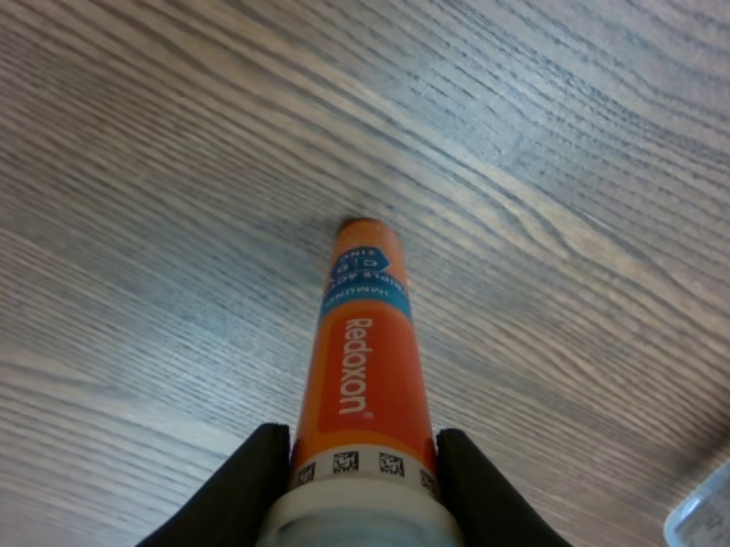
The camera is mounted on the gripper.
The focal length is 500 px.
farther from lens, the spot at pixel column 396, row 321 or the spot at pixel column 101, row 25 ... The spot at pixel column 101, row 25.
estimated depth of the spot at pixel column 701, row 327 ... 8.5 in.
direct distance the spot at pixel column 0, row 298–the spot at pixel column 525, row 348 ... 8.7 in.
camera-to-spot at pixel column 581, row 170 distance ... 7.4 in.
